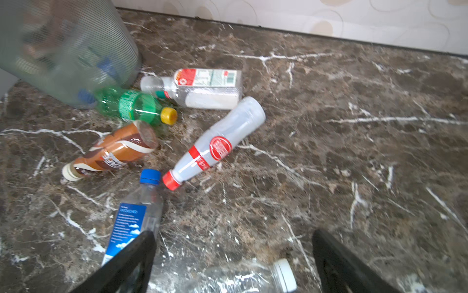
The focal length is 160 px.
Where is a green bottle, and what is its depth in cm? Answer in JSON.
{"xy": [125, 104], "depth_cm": 29.7}
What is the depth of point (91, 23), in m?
0.285
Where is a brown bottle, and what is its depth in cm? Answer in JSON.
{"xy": [132, 141], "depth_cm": 27.0}
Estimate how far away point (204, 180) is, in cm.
29.7
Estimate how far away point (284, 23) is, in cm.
44.7
